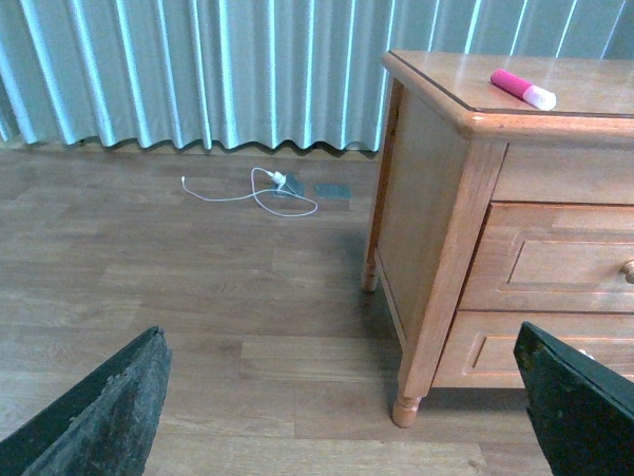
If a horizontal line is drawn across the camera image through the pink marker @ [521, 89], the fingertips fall below it.
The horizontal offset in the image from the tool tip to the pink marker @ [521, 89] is 8.7 inches to the right.
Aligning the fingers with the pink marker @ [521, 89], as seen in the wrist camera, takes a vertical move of 0.3 inches up.
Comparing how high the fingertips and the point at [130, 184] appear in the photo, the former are lower.
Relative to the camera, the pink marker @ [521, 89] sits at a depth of 16.6 inches.
